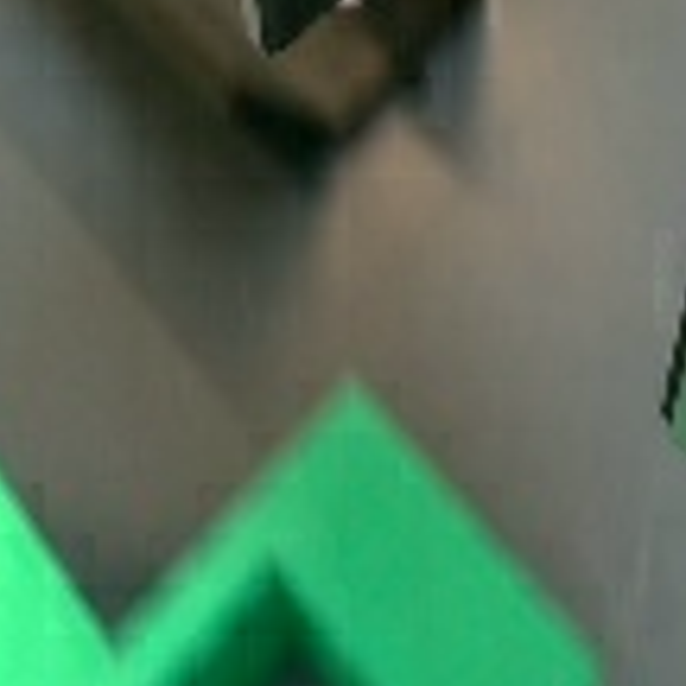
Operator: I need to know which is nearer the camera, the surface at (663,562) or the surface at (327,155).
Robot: When the surface at (663,562) and the surface at (327,155) are compared by distance to the camera, the closer is the surface at (663,562).
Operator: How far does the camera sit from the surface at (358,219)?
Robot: The z-distance from the camera to the surface at (358,219) is 9.5 inches.
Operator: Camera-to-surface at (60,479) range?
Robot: From the viewpoint of this photo, the surface at (60,479) is 8.6 inches away.
